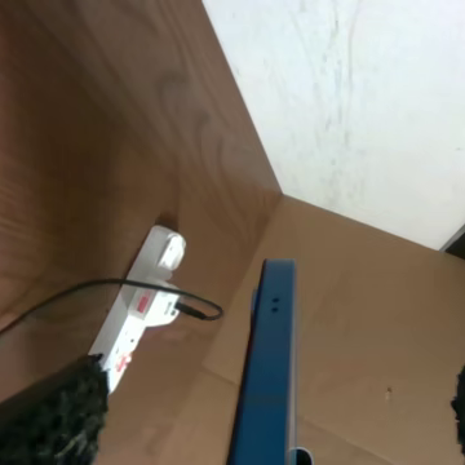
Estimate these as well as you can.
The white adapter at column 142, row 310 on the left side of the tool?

yes

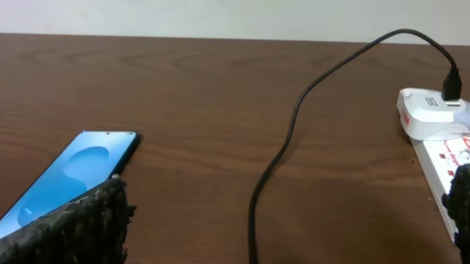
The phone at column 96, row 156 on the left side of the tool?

yes

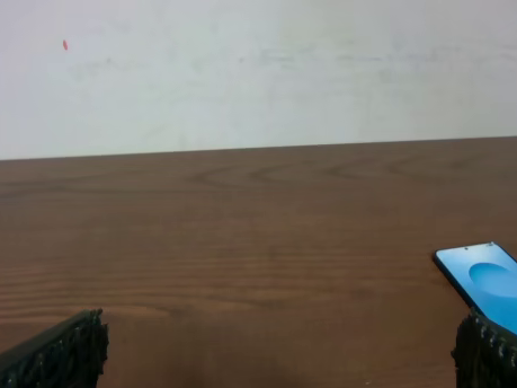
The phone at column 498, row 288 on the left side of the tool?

no

